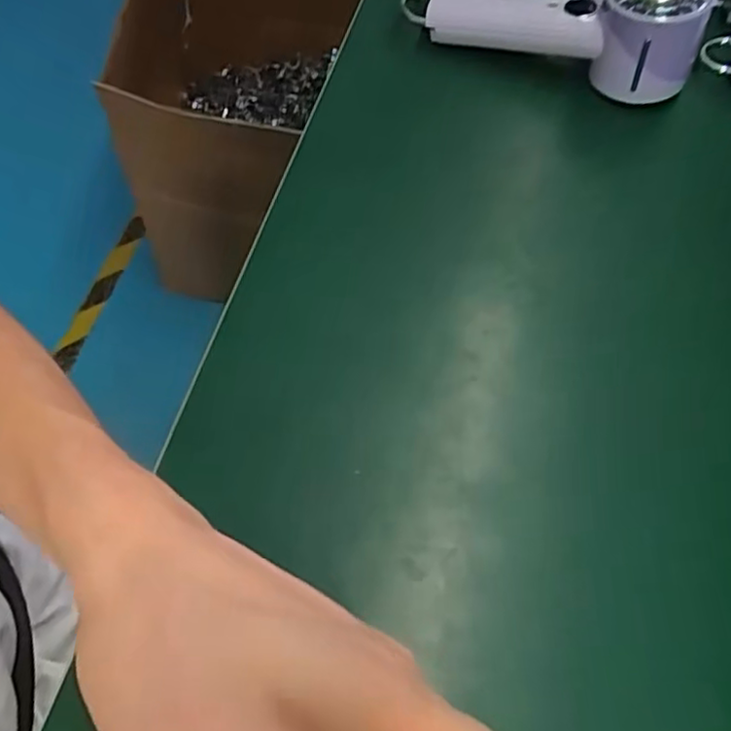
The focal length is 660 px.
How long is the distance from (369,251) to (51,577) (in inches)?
15.19

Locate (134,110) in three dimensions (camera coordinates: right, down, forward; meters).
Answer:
(-0.286, -0.316, 0.794)

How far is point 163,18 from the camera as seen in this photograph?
1166 millimetres

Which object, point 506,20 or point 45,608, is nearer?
point 45,608

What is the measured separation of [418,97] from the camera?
19.47 inches

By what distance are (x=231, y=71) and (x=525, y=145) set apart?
879 mm

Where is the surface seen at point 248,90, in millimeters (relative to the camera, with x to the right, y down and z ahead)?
(-216, -505, 1186)

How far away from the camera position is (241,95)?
3.877 feet

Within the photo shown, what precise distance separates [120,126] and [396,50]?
0.488 metres

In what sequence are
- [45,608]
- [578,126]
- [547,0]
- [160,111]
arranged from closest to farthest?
[45,608] < [547,0] < [578,126] < [160,111]

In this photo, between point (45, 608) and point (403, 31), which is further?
point (403, 31)

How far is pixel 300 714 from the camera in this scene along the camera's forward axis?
0.147 m

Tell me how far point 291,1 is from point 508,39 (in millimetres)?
765

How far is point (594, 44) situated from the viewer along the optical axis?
1.443 ft

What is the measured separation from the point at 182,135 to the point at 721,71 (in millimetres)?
605

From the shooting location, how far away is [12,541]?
0.396 m

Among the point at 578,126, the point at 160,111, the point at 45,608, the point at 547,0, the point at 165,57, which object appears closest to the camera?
the point at 45,608

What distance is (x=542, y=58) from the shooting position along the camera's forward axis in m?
0.463

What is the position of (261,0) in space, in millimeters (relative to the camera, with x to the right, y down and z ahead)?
(-175, -616, 1084)

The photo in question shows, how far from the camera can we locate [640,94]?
441 millimetres

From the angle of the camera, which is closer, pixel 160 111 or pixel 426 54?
pixel 426 54

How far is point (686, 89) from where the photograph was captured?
18.66 inches

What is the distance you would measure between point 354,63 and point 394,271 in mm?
206
